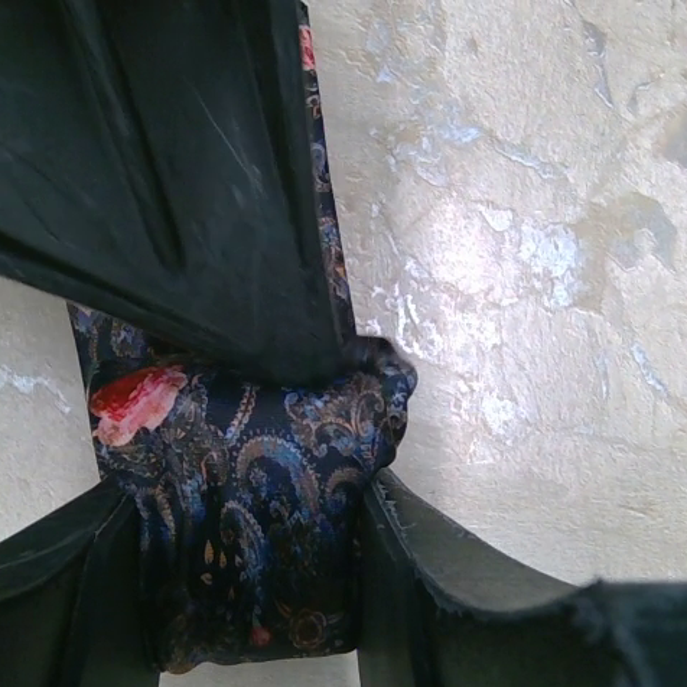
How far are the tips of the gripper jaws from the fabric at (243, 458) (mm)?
43 mm.
